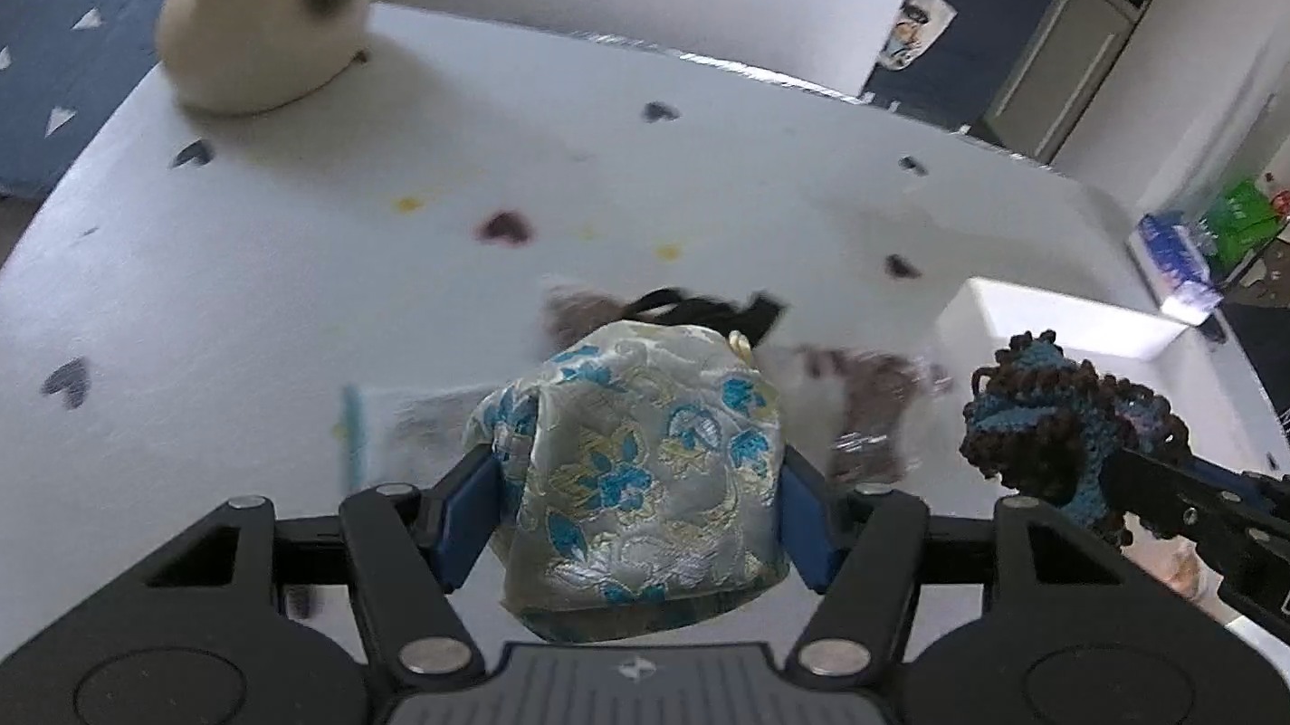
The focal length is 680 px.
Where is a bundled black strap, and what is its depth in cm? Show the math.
Location: (669, 305)
Endpoints: (644, 295), (775, 322)
Size in the image = sqrt((775 - 644)^2 + (322 - 295)^2) = 134 px
Real size: about 7.0 cm
Distance = focal length * real size / size in the image = 680 * 7.0 / 134 = 35.5 cm
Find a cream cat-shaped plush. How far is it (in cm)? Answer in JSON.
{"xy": [266, 15], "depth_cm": 36.8}
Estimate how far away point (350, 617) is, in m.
0.231
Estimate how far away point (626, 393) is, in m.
0.132
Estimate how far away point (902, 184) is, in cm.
58.0
